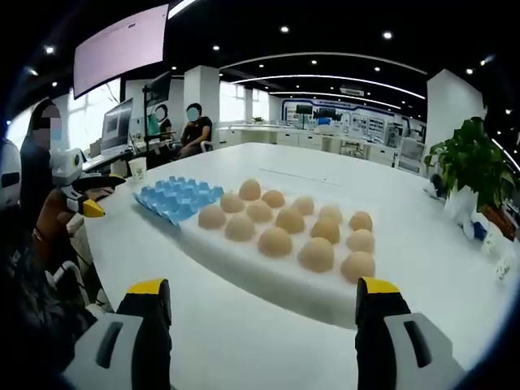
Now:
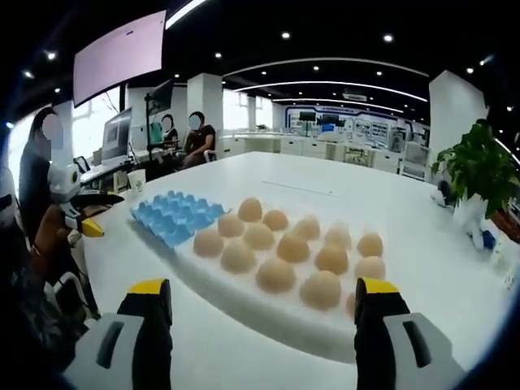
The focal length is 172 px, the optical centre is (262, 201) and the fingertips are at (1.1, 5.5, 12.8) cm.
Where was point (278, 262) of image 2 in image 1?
[277, 232]
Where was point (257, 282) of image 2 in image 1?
[258, 248]
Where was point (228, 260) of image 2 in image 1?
[231, 231]
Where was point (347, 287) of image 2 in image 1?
[340, 255]
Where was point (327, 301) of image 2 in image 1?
[322, 264]
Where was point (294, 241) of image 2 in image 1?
[291, 216]
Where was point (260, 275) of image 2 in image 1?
[260, 242]
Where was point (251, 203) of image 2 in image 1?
[251, 184]
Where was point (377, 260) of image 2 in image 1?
[367, 234]
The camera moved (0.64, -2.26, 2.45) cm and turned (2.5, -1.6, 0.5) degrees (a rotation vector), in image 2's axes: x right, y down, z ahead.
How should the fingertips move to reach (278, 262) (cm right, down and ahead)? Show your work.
Same point in image 1: (277, 232)
Lens distortion: too large to triangulate
Estimated depth ≈ 17.7 cm
Right of the camera ≈ 1.7 cm
Down from the camera ≈ 6.5 cm
Offset = (right, down, depth) − fingertips = (1.7, 6.5, 17.7) − (1.1, 5.5, 12.8) = (0.6, 1.0, 4.9) cm
Would closing now pinch that exact spot? no
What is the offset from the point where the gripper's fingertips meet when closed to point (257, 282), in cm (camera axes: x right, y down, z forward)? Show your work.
Same point in image 1: (258, 248)
Lens distortion: too large to triangulate
Estimated depth ≈ 17.2 cm
Right of the camera ≈ -0.5 cm
Down from the camera ≈ 8.7 cm
Offset = (right, down, depth) − fingertips = (-0.5, 8.7, 17.2) − (1.1, 5.5, 12.8) = (-1.6, 3.2, 4.4) cm
Would closing now pinch that exact spot? no
